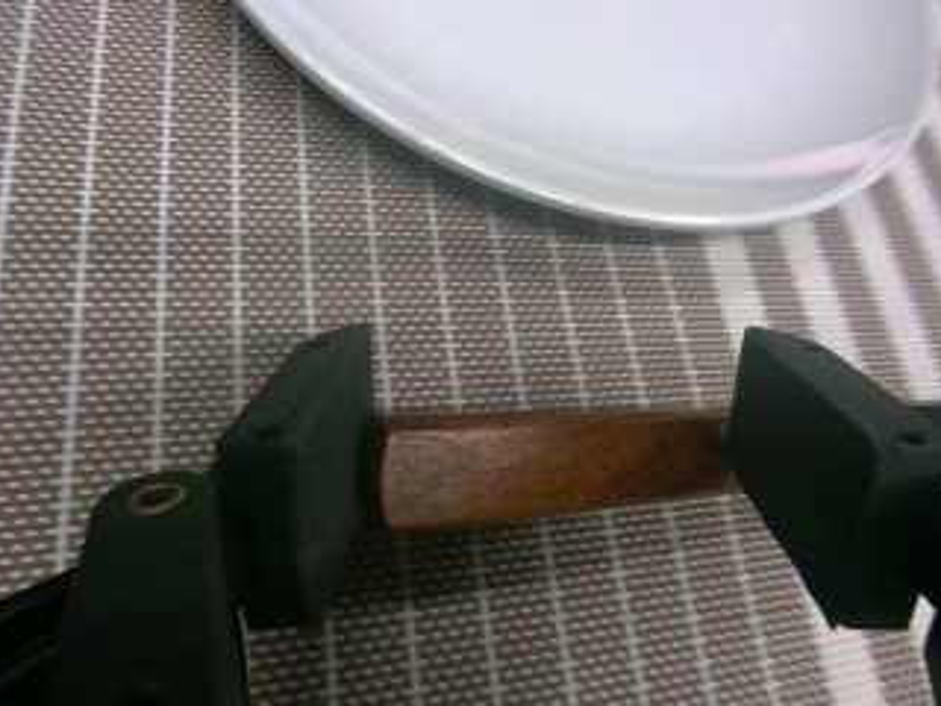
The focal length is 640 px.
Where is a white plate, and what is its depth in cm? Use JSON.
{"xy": [663, 113], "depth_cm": 15.7}
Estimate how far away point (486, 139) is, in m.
0.123
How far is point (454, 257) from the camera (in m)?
0.132
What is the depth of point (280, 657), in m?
0.098
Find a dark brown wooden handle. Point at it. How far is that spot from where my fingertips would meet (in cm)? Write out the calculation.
Where the fingertips would meet: at (551, 395), depth: about 11.4 cm
Dark brown wooden handle: at (477, 469), depth: about 10.0 cm
Forward = object depth - fingertip depth = 10.0 - 11.4 = -1.4 cm
Right of the fingertips: about -1.3 cm
Down from the fingertips: about 1.1 cm
Total distance = sqrt(forward^2 + right^2 + down^2) = sqrt((-1.4)^2 + (-1.3)^2 + 1.1^2) = 2.2 cm
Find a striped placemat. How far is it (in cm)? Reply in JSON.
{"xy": [174, 219], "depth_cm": 12.0}
